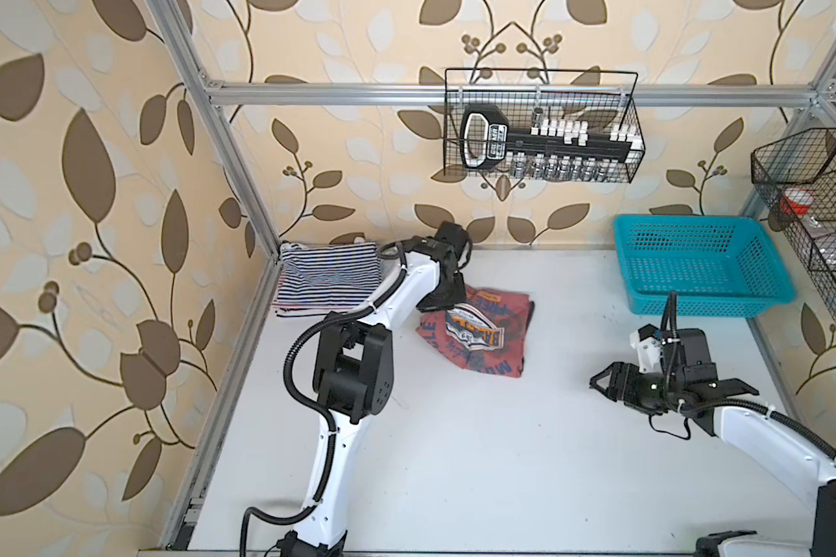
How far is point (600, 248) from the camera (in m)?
1.243
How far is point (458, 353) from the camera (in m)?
0.970
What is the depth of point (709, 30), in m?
0.859
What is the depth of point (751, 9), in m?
0.834
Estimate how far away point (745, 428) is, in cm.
57.4
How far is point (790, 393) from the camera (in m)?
1.021
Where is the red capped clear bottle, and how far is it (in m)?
(824, 241), 0.716 m
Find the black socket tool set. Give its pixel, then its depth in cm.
(540, 148), 86.0 cm
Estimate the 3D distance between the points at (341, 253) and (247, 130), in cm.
32.2
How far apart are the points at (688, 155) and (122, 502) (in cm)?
124.9
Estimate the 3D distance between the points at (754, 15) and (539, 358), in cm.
74.0
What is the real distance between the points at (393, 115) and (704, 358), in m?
0.737
